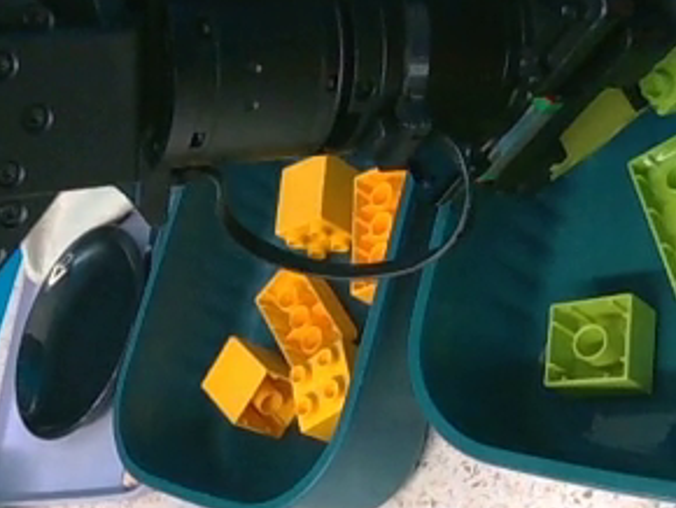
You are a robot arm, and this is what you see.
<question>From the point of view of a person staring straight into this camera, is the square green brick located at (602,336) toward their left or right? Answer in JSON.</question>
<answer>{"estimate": "left"}</answer>
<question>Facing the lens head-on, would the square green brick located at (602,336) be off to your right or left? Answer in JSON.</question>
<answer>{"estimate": "left"}</answer>
